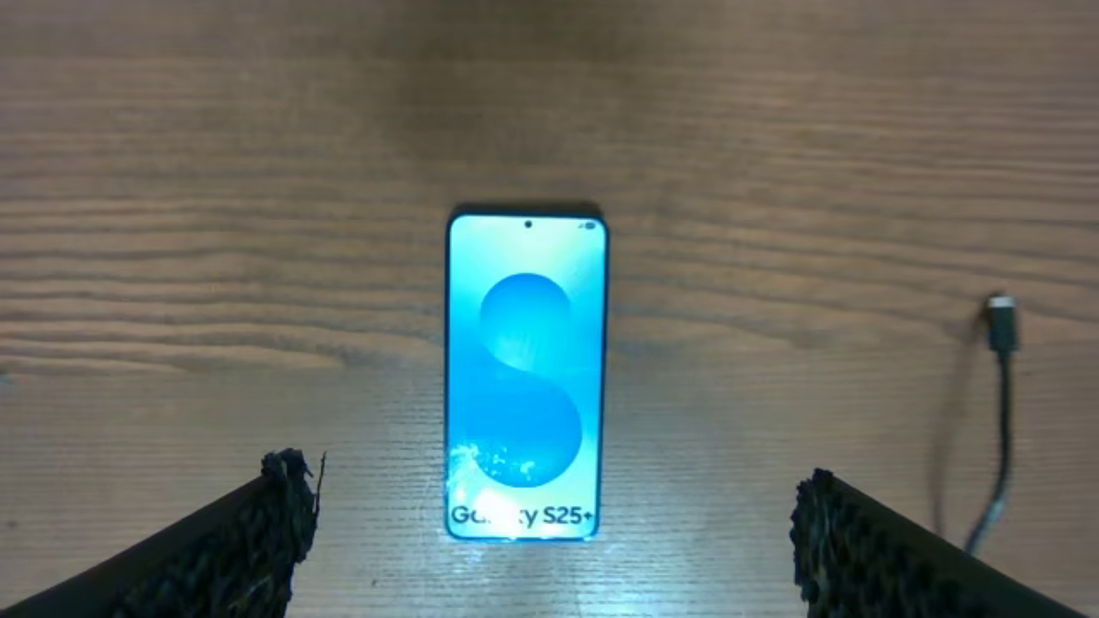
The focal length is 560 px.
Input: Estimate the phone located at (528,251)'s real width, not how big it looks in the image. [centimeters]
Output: 7.3
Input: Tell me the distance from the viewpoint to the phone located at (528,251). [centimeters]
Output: 25.6
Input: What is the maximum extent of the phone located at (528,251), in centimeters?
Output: 16.0
